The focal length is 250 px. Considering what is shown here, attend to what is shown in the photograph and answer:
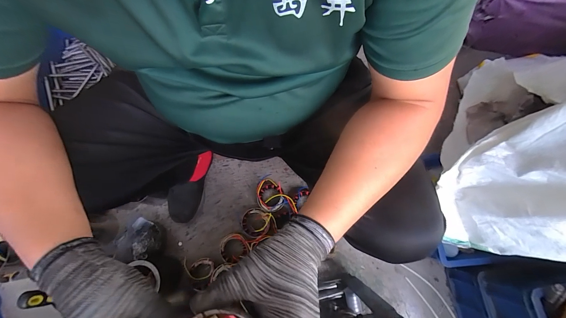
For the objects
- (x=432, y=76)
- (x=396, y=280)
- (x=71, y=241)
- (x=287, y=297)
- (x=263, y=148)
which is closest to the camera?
(x=287, y=297)

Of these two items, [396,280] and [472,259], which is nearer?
[472,259]

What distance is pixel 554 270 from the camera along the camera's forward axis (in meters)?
0.529

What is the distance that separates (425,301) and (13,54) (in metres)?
1.003

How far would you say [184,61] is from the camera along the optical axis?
0.281m

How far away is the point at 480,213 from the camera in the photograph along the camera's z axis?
0.506 metres

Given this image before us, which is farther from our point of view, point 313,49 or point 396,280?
point 396,280

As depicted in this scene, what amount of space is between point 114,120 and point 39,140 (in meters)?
0.117

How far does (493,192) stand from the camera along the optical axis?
514 millimetres

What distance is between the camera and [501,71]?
0.684m

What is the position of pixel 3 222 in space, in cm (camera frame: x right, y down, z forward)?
(-29.1, 6.6, 26.1)

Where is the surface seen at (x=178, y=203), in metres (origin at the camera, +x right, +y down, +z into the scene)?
(-0.321, 0.138, 0.771)

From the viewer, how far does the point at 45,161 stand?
0.987 ft

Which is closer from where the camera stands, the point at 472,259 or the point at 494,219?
the point at 494,219

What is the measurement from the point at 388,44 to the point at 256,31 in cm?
14.4

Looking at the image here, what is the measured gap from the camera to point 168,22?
0.248 meters

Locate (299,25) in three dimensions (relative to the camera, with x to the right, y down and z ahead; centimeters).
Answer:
(1.7, -13.8, 25.9)

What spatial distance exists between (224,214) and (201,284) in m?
0.210

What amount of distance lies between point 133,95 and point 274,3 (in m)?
0.322

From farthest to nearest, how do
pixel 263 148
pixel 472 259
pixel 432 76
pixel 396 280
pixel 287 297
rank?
pixel 396 280, pixel 472 259, pixel 263 148, pixel 432 76, pixel 287 297

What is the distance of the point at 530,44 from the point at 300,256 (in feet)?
3.658

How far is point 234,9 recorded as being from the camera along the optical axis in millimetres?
245

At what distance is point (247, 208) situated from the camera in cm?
81.7
